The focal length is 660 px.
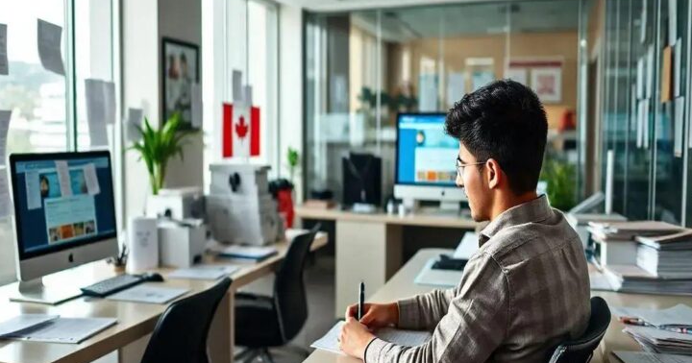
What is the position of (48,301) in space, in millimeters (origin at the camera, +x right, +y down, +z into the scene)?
(-1036, 417, 2309)

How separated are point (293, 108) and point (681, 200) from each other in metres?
4.29

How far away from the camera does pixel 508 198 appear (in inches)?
53.9

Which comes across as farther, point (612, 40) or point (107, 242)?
point (612, 40)

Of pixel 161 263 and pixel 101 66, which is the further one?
pixel 101 66

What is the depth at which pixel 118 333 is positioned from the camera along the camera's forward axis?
198 centimetres

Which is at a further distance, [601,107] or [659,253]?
[601,107]

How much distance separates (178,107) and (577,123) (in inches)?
138

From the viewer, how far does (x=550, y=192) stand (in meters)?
4.15

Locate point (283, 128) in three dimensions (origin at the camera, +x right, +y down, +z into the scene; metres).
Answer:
(-0.60, -0.51, 6.34)

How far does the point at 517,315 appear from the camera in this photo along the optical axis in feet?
4.06

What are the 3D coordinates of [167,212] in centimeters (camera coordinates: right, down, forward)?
(-88, 15, 325)

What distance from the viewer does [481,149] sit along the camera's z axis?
1.34m

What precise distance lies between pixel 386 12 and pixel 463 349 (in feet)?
17.3

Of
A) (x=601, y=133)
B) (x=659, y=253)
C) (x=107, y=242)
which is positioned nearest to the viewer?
(x=659, y=253)

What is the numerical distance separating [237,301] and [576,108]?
3.67 m

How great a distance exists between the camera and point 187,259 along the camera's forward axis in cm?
297

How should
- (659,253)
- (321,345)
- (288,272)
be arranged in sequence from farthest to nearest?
(288,272) → (659,253) → (321,345)

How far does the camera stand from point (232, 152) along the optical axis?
5.05m

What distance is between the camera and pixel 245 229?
11.6ft

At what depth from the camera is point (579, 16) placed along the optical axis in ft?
18.6

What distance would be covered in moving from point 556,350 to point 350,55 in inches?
211

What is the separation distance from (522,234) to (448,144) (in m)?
3.20
